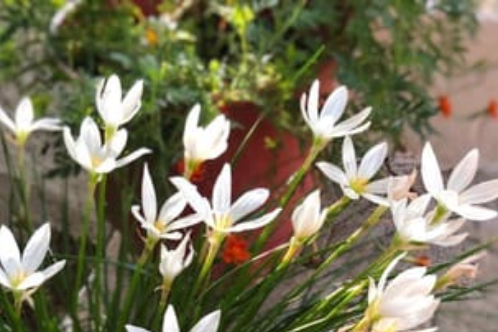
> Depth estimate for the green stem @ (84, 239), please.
77.2 centimeters
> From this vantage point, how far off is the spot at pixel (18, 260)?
71.1 centimeters
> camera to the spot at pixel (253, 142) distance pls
108.9 centimeters
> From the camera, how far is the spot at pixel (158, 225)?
73.6 centimeters
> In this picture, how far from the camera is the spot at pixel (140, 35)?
109.6 centimeters
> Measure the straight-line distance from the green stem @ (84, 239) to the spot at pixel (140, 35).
36.1 centimeters
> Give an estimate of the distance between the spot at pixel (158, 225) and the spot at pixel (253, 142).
36.7 centimeters
